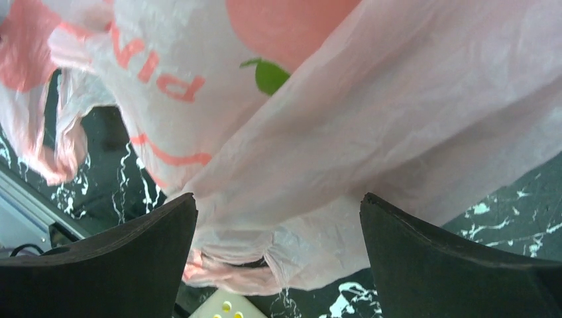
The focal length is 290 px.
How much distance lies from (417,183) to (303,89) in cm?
7.9

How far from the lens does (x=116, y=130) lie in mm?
266

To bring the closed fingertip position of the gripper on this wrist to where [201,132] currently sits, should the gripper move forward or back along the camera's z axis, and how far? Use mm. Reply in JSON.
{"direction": "forward", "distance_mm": 38}

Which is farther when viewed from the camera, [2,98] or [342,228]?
[2,98]

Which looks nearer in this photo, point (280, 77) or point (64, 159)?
point (280, 77)

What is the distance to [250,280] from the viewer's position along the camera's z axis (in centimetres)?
22.7

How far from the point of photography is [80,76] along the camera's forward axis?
22.5cm

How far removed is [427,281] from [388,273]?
2.9 cm

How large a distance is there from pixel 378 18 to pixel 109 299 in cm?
13.9

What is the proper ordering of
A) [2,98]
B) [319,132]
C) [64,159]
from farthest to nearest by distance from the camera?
[64,159] → [2,98] → [319,132]

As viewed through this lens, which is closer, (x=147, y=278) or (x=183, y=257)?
(x=147, y=278)

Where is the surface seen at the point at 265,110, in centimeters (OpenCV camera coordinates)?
(-0.8, -2.7, 15.0)

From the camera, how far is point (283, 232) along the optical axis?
19.0cm

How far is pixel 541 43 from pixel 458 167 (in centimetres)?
6.1

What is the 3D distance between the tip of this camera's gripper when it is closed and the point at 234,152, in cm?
3.3

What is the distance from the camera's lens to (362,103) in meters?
0.143

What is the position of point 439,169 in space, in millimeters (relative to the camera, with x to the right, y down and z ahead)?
(82, 4, 148)

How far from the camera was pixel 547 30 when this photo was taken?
0.111m

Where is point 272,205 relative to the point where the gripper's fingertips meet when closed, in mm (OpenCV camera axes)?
(2, 8, 24)

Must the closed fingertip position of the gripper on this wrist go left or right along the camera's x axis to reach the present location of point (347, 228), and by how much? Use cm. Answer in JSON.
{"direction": "right", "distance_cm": 4.8}

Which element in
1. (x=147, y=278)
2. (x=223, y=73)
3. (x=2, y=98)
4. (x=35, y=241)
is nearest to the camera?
(x=147, y=278)

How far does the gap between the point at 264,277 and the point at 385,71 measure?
17.2cm

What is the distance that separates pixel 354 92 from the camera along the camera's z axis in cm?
14.1

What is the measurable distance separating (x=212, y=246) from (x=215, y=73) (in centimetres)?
11.7

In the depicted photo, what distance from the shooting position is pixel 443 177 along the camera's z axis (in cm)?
14.9

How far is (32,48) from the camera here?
21.9 cm

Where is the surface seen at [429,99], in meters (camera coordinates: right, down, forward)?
(0.068, -0.029, 0.132)
